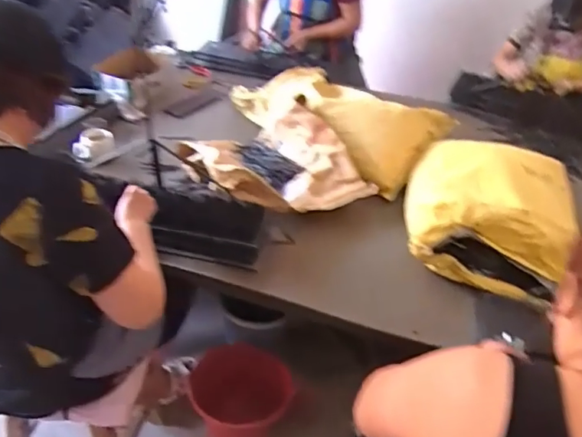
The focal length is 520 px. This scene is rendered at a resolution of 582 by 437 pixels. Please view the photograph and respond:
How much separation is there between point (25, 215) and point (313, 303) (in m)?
0.64

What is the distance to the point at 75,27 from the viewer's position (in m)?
2.28

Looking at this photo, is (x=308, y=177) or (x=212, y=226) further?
(x=308, y=177)

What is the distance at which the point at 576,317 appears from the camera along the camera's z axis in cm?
65.0

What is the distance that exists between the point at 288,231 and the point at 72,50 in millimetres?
1522

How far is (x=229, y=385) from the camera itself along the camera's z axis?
138.3 centimetres

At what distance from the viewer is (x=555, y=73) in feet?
7.38

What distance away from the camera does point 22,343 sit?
99.8cm

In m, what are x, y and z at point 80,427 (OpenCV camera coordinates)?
(-0.589, 0.584, 1.478)

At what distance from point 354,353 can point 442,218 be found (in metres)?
0.48

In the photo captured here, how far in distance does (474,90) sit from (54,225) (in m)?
1.77

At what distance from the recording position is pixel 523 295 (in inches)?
46.36

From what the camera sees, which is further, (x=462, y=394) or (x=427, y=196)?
(x=427, y=196)

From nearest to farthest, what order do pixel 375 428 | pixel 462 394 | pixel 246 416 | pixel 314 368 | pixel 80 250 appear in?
pixel 462 394 → pixel 375 428 → pixel 80 250 → pixel 246 416 → pixel 314 368

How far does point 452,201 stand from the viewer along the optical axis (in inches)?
52.13

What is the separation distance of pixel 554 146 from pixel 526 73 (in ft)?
1.08

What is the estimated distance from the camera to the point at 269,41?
231.8 cm

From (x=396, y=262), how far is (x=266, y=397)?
0.49m

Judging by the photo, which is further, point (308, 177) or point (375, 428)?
point (308, 177)

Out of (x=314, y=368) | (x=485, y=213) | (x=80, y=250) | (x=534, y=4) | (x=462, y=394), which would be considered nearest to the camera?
(x=462, y=394)

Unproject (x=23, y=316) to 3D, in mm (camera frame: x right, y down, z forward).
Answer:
(-483, 176, 959)

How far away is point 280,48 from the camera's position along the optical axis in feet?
7.63

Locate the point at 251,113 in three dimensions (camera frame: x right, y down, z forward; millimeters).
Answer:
(-148, -397, 1959)
